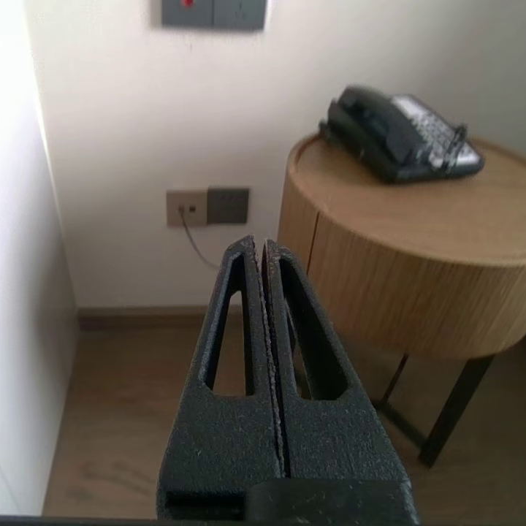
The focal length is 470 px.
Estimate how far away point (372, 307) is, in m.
0.594
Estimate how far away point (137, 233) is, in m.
1.047
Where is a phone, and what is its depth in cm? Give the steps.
Position in the image: (393, 134)
Edges: (332, 102), (466, 175)
Size in pixels = √((466 - 332)² + (175 - 102)²) = 153 px
Real size ≈ 23.2 cm
Depth = focal length · real size / size in pixels = 470 · 23.2 / 153 = 71.3 cm
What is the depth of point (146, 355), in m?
1.164
